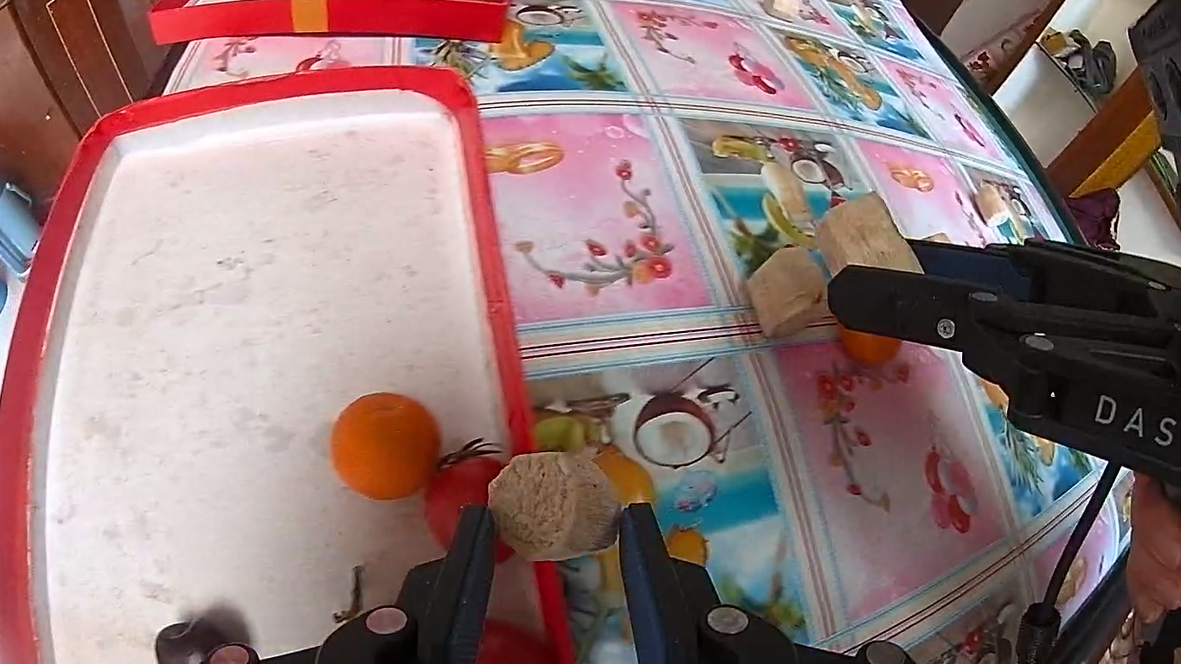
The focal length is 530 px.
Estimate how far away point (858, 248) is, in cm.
13.6
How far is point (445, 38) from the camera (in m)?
0.282
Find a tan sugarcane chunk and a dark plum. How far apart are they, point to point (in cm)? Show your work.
Tan sugarcane chunk: pixel (554, 504), depth ≈ 11.4 cm
Dark plum: pixel (189, 649), depth ≈ 11.5 cm
Difference in the image plane ≈ 12.0 cm
Depth difference = 11.5 − 11.4 = 0.1 cm
Distance = √(difference in the image plane² + depth difference²) = √(12.0² + 0.1²) = 12.0 cm
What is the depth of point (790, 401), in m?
0.215
